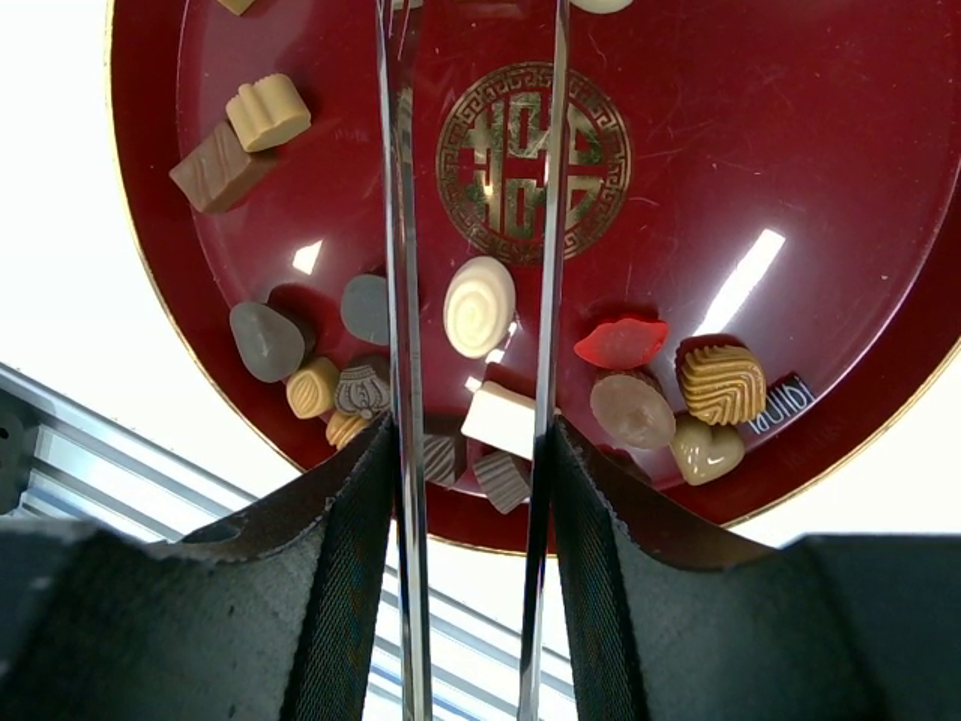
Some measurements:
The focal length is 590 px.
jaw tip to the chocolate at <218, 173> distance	14 centimeters
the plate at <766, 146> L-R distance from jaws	right 10 centimeters
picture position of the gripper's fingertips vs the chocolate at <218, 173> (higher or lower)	lower
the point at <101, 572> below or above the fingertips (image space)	below
